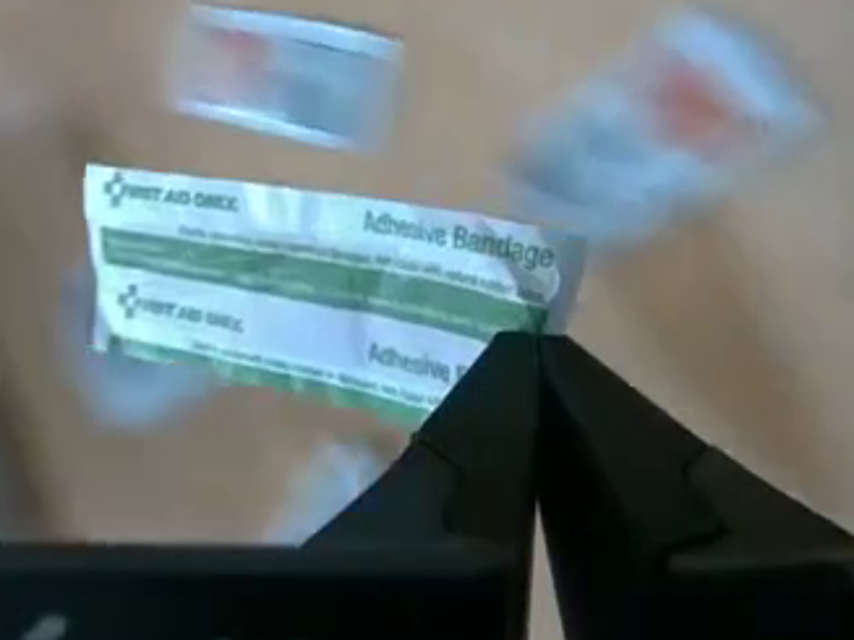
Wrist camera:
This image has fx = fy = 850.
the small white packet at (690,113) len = 6.0 cm
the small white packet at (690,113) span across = 3.7 cm
